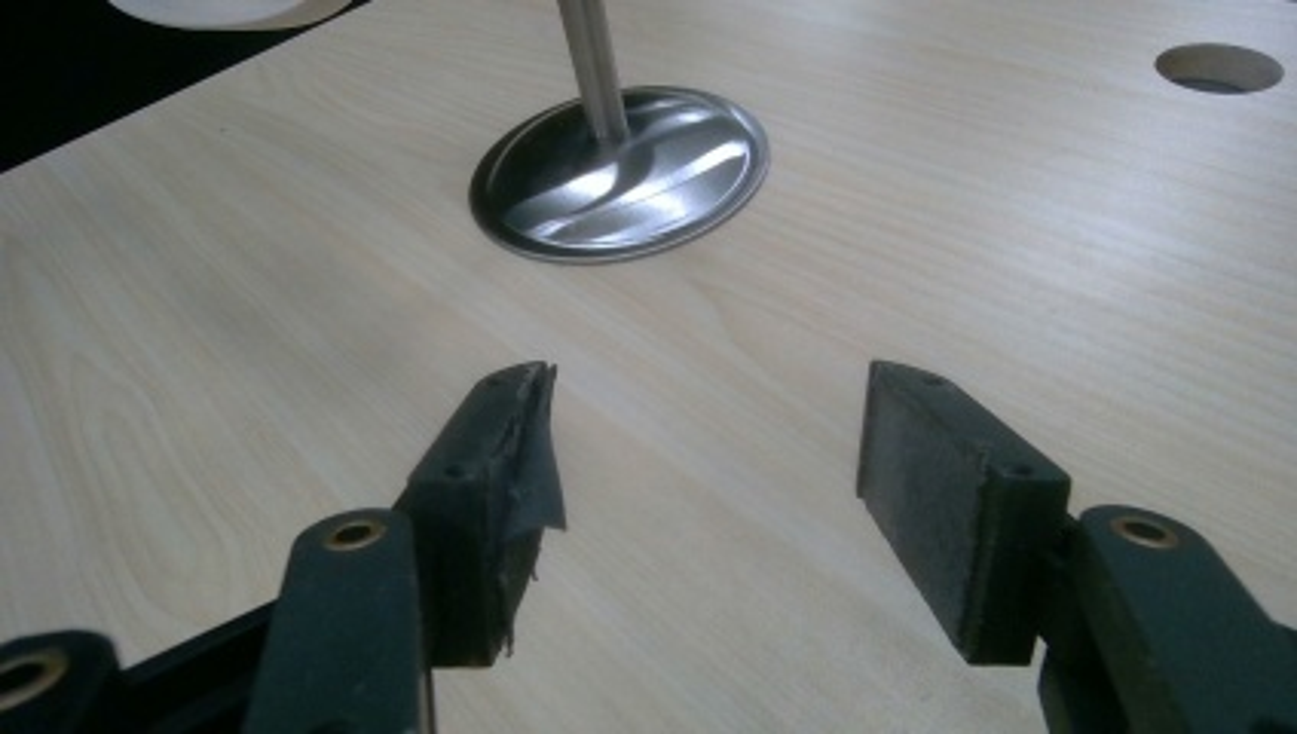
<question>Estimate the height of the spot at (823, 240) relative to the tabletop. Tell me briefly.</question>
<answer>Its height is 0.0 centimetres.</answer>
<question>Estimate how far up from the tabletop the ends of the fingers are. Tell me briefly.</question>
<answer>The tips are 9.6 centimetres up.</answer>
